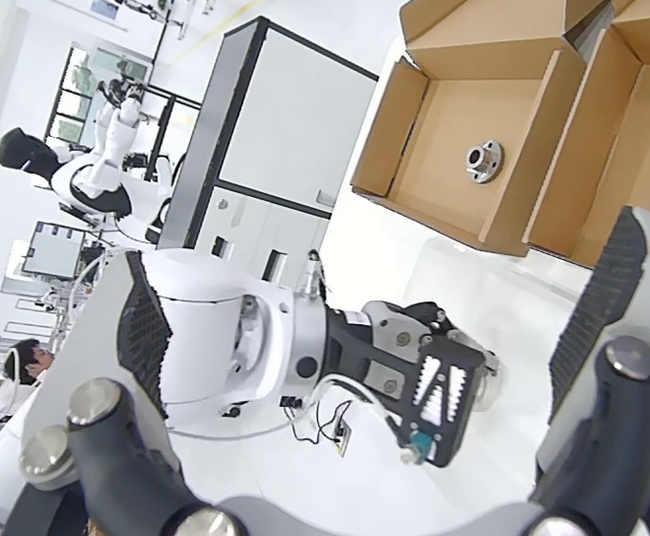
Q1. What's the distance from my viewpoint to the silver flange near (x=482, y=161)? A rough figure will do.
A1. The depth is 55 centimetres.

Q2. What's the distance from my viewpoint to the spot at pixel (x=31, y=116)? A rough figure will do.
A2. The depth is 564 centimetres.

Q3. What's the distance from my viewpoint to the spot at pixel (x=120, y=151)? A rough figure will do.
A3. The depth is 192 centimetres.

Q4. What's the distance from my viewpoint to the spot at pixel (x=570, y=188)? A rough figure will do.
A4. The depth is 41 centimetres.

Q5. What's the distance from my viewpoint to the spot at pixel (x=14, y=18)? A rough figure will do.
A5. The depth is 538 centimetres.

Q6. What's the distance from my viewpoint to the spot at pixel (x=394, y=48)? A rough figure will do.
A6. The depth is 81 centimetres.

